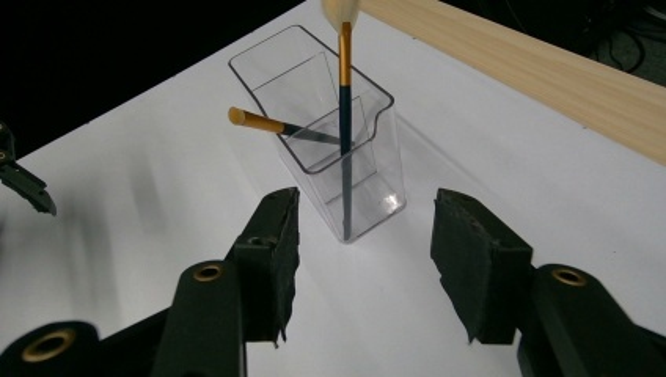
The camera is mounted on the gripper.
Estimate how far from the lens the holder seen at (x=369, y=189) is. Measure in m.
Roughly 0.22 meters.
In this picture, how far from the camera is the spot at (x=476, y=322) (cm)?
About 7 centimeters from the camera.
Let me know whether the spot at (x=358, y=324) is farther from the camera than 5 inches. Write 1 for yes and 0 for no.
1
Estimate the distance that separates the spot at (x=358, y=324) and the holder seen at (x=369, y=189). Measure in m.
Estimated: 0.09 meters.
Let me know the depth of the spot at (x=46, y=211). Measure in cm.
It's about 24 centimeters away.
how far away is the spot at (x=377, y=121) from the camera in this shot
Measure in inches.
That's 7 inches.
